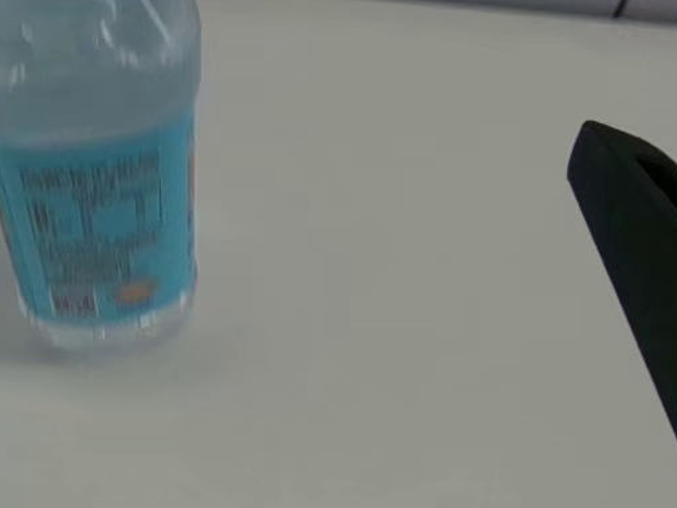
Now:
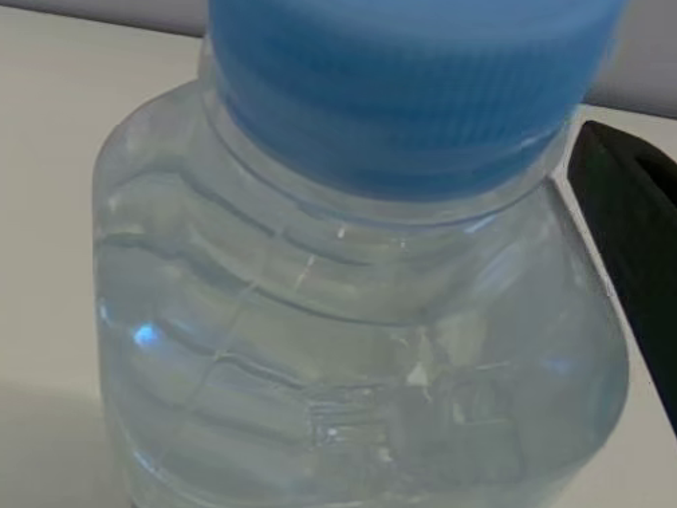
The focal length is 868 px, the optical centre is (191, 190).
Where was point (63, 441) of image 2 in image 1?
out of view
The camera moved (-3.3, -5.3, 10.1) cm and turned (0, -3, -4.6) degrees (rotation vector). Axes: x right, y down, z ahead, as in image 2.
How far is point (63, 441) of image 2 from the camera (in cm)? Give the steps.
In image 1: out of view, so can't triangulate
Depth ≈ 21.6 cm
